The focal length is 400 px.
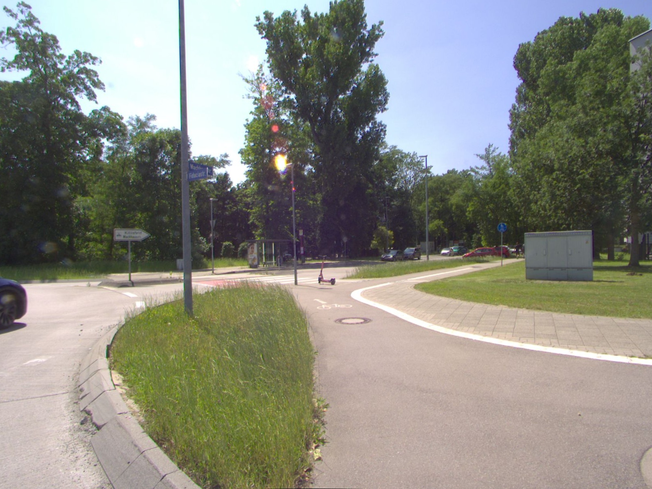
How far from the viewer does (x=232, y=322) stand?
8021 millimetres

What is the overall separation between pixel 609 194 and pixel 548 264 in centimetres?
1034

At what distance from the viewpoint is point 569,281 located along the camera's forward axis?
45.8 feet

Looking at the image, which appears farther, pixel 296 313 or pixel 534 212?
pixel 534 212

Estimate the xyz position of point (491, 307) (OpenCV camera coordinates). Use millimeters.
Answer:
(3690, 1355, 9099)

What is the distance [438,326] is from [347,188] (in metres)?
43.1

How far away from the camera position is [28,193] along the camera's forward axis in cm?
2959

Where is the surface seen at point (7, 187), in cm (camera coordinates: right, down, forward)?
(-2663, -457, 3242)

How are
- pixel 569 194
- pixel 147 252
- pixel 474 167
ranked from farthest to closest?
pixel 474 167 > pixel 147 252 > pixel 569 194

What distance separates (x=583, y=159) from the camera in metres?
22.3

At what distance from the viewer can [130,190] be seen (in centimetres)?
3811

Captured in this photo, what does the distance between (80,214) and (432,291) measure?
3212 centimetres

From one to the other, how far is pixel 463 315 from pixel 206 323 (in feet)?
17.1

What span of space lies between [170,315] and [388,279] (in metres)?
12.8

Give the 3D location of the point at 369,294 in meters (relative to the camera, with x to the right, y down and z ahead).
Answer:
(1.36, 1.51, 12.61)

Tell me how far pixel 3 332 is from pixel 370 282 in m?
13.1

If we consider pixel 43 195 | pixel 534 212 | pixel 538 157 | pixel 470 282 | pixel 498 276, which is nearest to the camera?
pixel 470 282

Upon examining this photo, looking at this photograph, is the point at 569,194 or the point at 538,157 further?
the point at 538,157

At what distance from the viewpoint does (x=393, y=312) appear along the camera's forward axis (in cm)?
898

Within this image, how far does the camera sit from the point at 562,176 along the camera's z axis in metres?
21.7

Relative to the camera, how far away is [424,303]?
400 inches

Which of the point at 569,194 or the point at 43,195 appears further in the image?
the point at 43,195

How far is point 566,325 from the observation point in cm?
703
